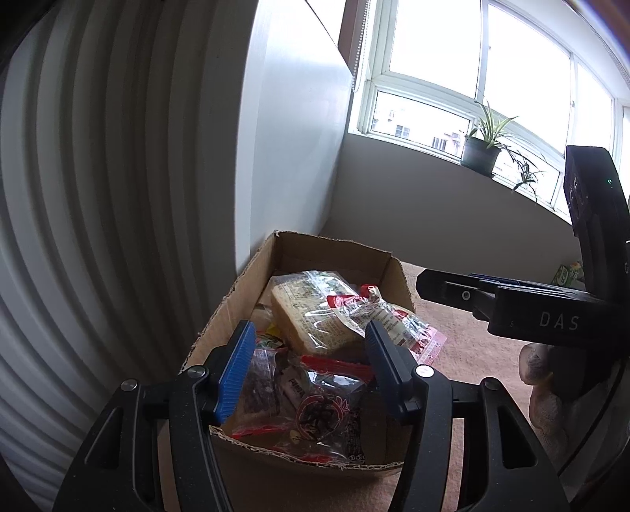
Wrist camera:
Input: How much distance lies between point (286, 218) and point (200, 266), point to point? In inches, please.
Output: 6.8 in
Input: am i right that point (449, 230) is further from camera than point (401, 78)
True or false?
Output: false
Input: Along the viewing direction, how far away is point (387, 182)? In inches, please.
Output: 30.1 in
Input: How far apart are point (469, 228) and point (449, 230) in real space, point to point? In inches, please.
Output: 3.3 in
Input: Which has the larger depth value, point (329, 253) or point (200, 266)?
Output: point (329, 253)
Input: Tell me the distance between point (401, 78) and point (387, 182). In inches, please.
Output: 37.3 in
